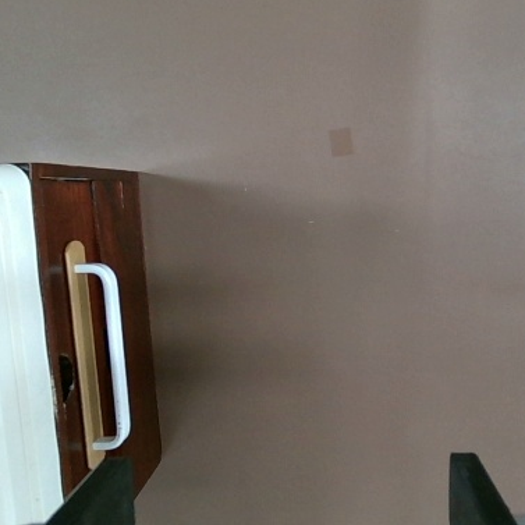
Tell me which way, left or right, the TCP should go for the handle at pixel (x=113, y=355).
left
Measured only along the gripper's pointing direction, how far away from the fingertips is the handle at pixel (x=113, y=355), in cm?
approximately 31.0 centimetres
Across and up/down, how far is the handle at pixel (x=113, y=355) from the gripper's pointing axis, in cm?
left by 17.7 centimetres and down by 8.0 centimetres
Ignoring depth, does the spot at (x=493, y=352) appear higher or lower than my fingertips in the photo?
higher
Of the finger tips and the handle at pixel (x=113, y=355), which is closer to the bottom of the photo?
the finger tips
